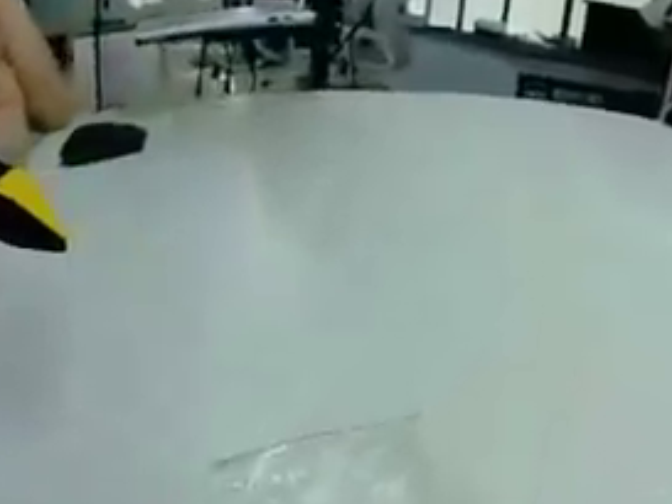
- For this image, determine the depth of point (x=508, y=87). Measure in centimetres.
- 231.6 cm.
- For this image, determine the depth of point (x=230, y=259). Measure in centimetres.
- 32.9 cm.
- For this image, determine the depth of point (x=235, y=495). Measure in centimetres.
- 17.2 cm.
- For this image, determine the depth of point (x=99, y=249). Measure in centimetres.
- 33.9 cm.
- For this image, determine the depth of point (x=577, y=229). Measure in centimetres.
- 40.4 cm.
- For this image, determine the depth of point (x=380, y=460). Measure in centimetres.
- 18.9 cm.
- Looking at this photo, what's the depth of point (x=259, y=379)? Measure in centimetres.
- 22.9 cm.
